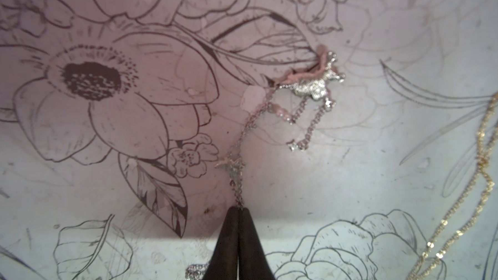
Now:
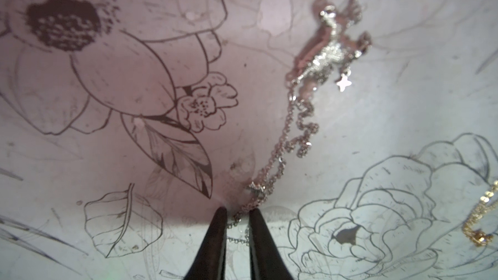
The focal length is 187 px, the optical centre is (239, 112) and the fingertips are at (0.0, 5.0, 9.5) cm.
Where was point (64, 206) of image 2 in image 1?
[40, 228]
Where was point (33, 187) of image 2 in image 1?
[16, 205]
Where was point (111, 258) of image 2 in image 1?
out of view
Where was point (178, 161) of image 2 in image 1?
[159, 200]
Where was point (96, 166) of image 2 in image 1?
[83, 194]
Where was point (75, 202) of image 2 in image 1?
[52, 226]
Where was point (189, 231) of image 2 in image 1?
[156, 268]
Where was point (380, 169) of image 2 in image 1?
[330, 230]
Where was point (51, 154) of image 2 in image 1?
[45, 178]
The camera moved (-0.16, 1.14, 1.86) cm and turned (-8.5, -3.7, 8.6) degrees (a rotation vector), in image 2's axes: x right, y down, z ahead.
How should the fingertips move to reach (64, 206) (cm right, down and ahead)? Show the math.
In image 1: (40, 228)
Lens distortion: small, but non-square pixels can throw off triangulation
Depth ≈ 9.2 cm
Right of the camera ≈ -8.6 cm
Down from the camera ≈ 4.4 cm
From the fingertips = (right, down, depth) − fingertips = (-8.6, 4.4, 9.2) − (0.0, 5.0, 9.5) = (-8.6, -0.6, -0.3) cm
Between the fingers? no
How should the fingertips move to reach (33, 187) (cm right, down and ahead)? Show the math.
In image 1: (16, 205)
Lens distortion: small, but non-square pixels can throw off triangulation
Depth ≈ 8.7 cm
Right of the camera ≈ -9.7 cm
Down from the camera ≈ 3.3 cm
From the fingertips = (right, down, depth) − fingertips = (-9.7, 3.3, 8.7) − (0.0, 5.0, 9.5) = (-9.7, -1.7, -0.8) cm
Between the fingers? no
